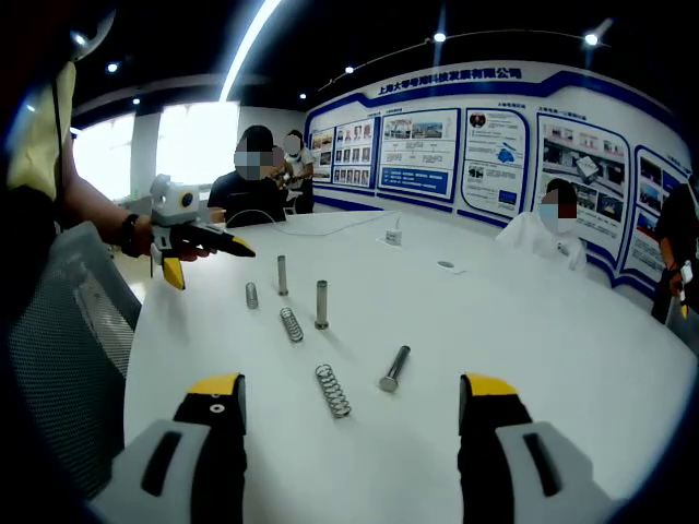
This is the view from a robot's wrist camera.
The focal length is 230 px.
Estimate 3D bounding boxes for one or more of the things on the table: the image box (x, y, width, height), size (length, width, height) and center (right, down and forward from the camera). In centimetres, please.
- metal pin: [379, 346, 32, 46], [5.0, 1.5, 1.6], [4.4, 10.0, 19.6] cm

